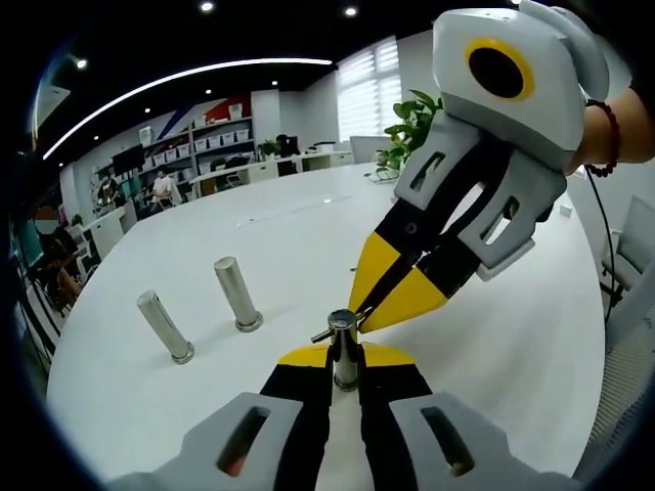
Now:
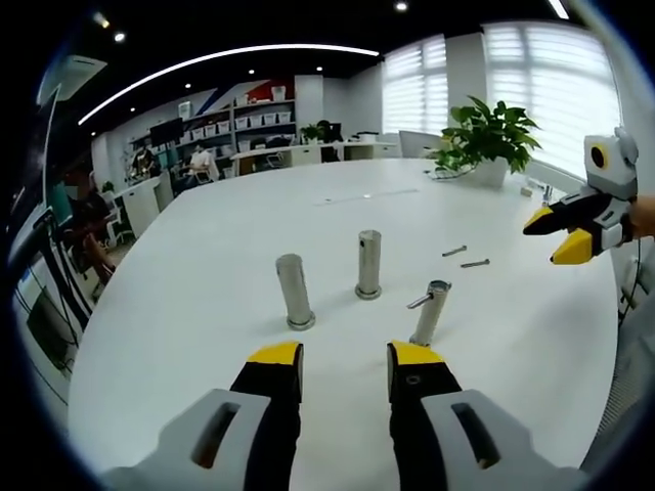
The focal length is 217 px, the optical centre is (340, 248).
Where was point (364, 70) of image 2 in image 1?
[319, 80]
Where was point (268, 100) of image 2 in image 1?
[226, 119]
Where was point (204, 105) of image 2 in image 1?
[164, 129]
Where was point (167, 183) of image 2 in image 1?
[132, 212]
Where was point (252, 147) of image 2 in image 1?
[212, 169]
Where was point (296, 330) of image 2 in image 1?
[179, 364]
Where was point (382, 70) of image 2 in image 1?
[336, 78]
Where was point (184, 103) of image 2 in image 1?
[145, 129]
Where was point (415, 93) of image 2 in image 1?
[369, 98]
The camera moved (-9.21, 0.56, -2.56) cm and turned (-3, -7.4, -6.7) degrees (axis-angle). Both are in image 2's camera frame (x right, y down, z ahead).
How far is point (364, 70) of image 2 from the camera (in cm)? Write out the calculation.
In image 1: (319, 80)
Lens distortion: too large to triangulate
Depth ~ 385.7 cm
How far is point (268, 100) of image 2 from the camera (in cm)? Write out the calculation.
In image 1: (226, 119)
Lens distortion: too large to triangulate
Depth ~ 407.5 cm
